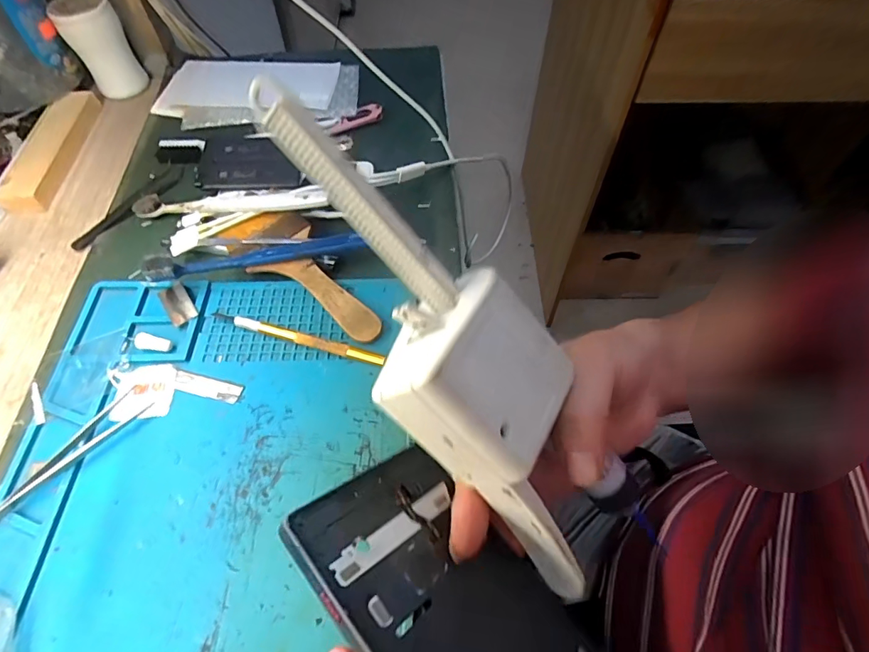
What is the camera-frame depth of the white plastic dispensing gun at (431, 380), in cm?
18.5
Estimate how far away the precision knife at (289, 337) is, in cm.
34.0
